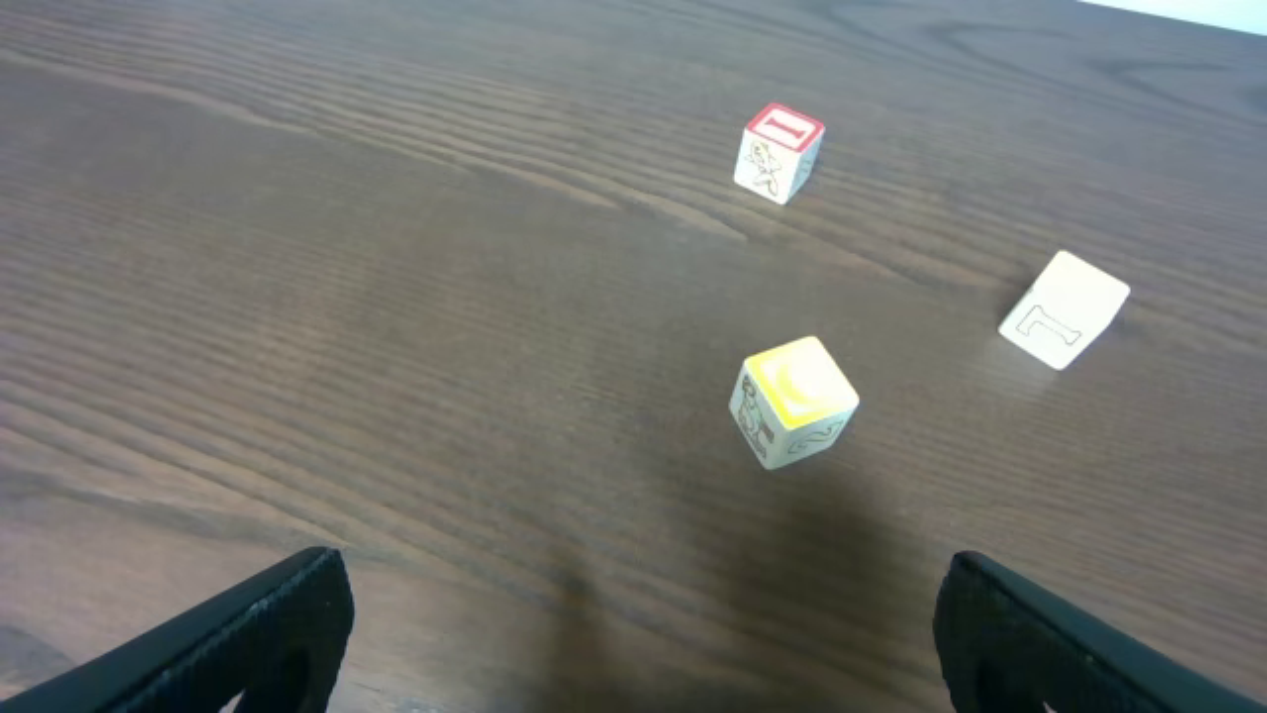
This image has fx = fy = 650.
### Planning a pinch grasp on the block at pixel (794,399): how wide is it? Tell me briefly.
The breadth of the block at pixel (794,399) is about 0.041 metres.

